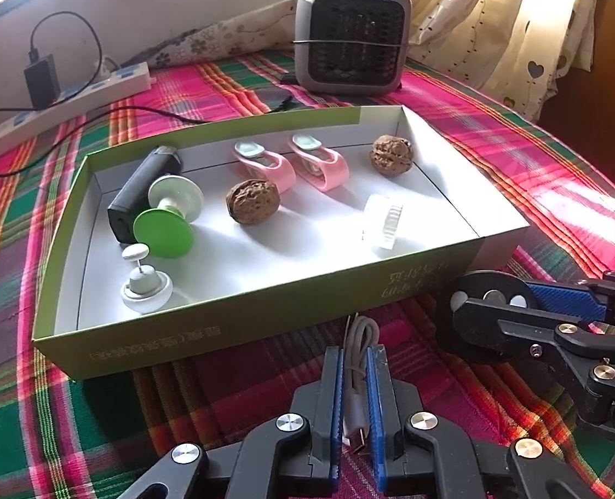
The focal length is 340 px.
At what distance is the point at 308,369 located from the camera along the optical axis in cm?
13.6

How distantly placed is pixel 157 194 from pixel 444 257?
0.151 m

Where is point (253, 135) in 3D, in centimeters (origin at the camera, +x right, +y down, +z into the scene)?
(-3.9, -7.9, 22.6)

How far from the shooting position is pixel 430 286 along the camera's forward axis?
0.518 ft

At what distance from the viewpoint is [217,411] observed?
4.79 inches

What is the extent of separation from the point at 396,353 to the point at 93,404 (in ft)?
0.465

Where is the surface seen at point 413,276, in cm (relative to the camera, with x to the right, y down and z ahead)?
(4.6, 1.2, 14.3)

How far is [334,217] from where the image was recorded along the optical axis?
0.199 metres

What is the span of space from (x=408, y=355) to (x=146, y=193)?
160mm

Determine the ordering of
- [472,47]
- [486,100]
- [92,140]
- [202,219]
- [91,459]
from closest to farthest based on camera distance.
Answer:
[91,459] < [202,219] < [92,140] < [486,100] < [472,47]

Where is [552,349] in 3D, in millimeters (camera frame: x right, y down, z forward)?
(78, 32, 84)

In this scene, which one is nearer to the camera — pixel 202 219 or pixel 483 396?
pixel 483 396

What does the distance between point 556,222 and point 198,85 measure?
41.0 cm

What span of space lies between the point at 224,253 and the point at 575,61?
1.069 meters

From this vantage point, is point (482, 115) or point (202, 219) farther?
point (482, 115)

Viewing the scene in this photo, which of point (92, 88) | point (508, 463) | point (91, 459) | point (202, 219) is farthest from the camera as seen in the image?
point (92, 88)

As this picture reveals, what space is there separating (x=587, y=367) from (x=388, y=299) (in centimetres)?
9.5

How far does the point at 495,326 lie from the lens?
0.363 feet

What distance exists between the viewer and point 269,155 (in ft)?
0.683

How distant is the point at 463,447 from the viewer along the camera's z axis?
62 mm

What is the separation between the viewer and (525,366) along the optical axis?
133 mm

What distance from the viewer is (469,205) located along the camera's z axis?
0.195 m

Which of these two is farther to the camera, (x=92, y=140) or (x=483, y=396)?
(x=92, y=140)
